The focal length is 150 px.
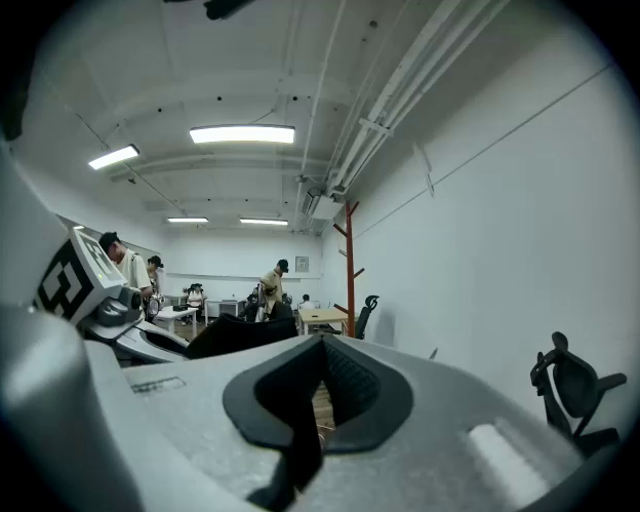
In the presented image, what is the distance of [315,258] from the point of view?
16.971 ft

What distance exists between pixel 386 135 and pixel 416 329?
201.9 centimetres

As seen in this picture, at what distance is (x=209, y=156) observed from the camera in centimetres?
212.6

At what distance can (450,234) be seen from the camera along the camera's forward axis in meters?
1.05

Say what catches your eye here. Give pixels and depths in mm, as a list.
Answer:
- wall [393, 263]: 1783 mm

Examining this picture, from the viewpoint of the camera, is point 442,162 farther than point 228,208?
No

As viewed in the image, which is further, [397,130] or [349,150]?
[349,150]

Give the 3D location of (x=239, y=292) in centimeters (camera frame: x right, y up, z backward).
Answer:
(-255.7, -117.2, -454.2)

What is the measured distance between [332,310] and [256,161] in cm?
319.3

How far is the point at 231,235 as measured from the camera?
15.212 feet

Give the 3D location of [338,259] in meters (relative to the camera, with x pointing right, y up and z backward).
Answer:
(0.452, -0.074, -3.665)

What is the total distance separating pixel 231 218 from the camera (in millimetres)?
4339

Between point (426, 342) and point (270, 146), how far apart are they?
11.107ft

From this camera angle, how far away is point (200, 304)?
3.87m

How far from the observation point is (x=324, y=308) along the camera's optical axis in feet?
15.04

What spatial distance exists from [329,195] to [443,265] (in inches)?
85.24

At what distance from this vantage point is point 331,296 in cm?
401.8

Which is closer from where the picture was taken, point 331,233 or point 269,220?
point 269,220
